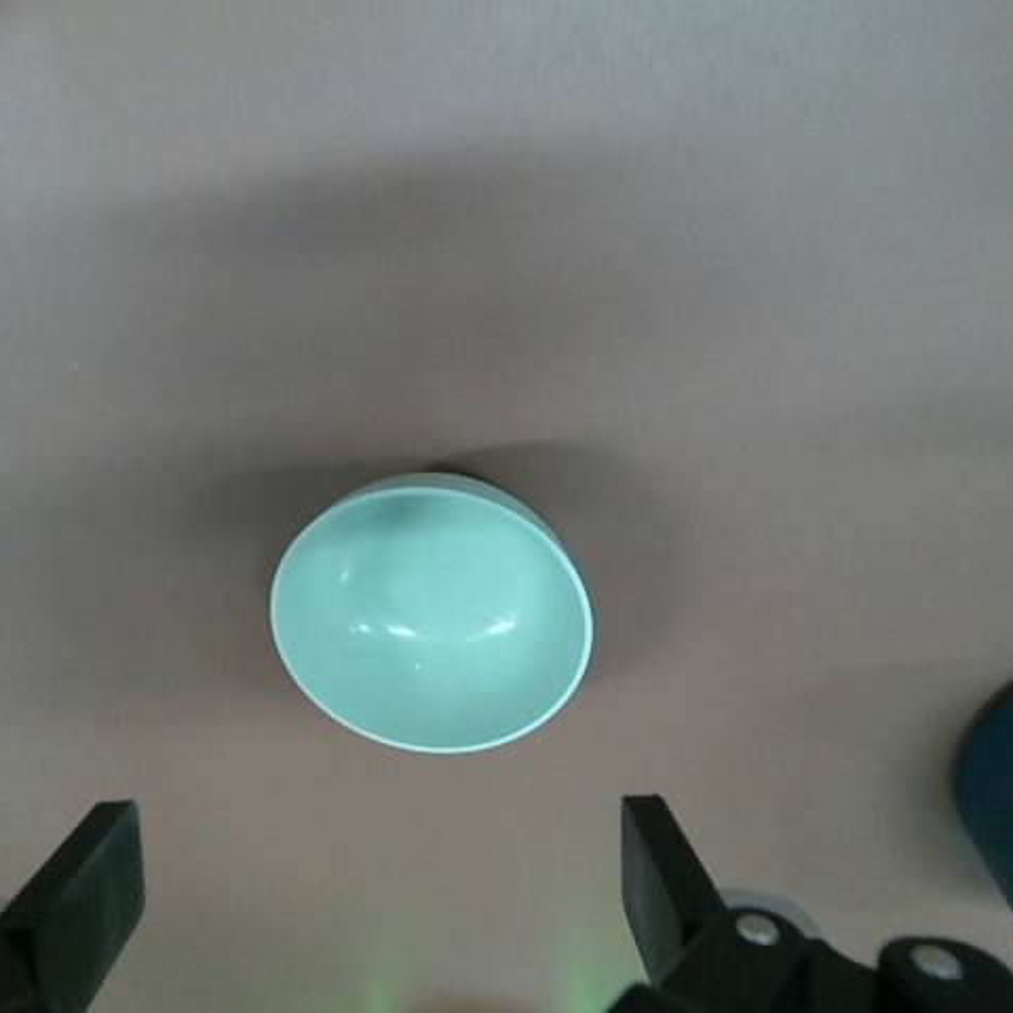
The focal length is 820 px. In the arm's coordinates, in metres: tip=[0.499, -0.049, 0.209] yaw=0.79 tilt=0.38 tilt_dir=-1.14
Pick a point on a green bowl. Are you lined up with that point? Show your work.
Green bowl: at (433, 613)
Going straight down, the gripper lands at: (475, 423)
Gap right in the picture: about -0.018 m
Gap up in the picture: about -0.094 m
Picture right, in the arm's axes = (cos(yaw), sin(yaw)) = (cos(0.79), sin(0.79)) = (0.704, 0.710)
Picture up, in the arm's axes = (-sin(yaw), cos(yaw)) = (-0.710, 0.704)
Move = gap right * picture right + gap up * picture up = -0.018 * (0.704, 0.710) + (-0.094) * (-0.710, 0.704) = (0.054, -0.079) m
Goal = tip + move = (0.499, -0.049) + (0.054, -0.079) = (0.553, -0.128) m
Distance to move = sqrt(0.054^2 + (-0.079)^2) = 0.096 m
Lined up (within 0.02 m)? 0.096 >= 0.02, so no
